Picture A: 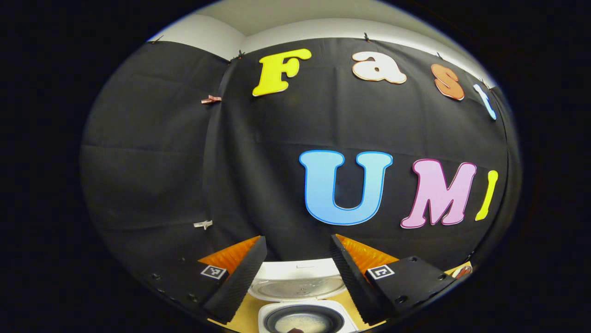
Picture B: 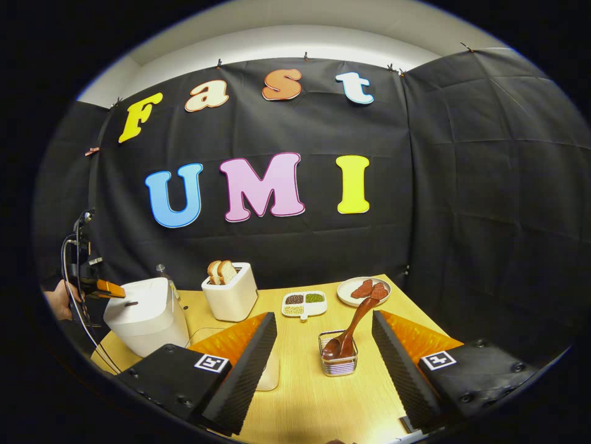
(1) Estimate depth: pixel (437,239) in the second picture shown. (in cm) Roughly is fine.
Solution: roughly 79 cm
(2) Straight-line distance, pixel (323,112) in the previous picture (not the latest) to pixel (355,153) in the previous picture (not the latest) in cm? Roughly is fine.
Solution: roughly 21 cm
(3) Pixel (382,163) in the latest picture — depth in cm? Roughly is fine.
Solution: roughly 90 cm
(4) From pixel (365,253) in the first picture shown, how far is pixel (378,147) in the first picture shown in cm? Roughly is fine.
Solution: roughly 44 cm
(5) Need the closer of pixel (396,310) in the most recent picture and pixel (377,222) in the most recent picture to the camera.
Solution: pixel (396,310) in the most recent picture
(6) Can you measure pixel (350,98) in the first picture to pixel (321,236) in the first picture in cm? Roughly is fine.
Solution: roughly 61 cm
